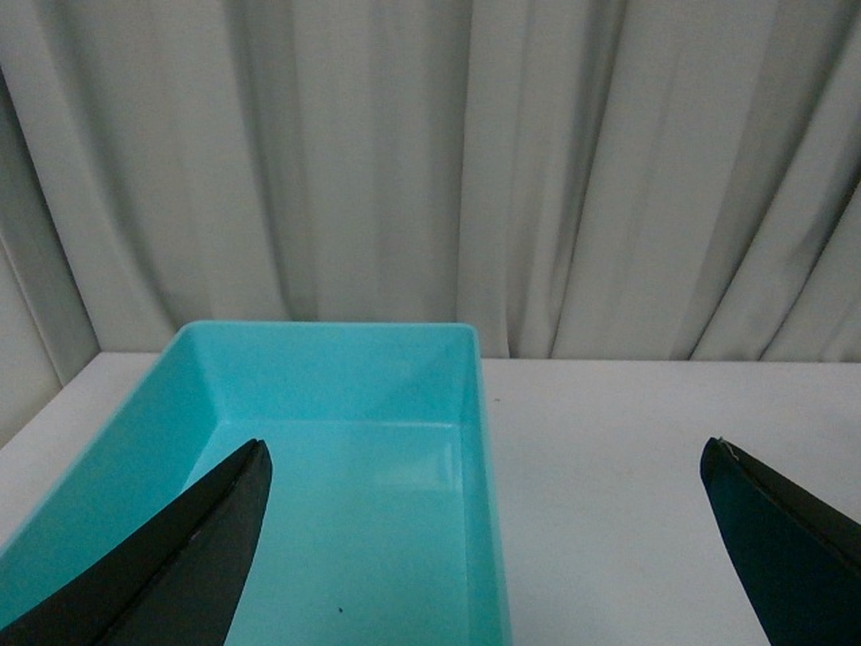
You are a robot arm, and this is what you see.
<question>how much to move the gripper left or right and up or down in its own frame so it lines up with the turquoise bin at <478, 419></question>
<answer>It's 2.2cm right and 15.3cm down.</answer>
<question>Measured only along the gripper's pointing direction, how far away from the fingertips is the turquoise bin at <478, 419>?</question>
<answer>That'd be 19.4cm.</answer>
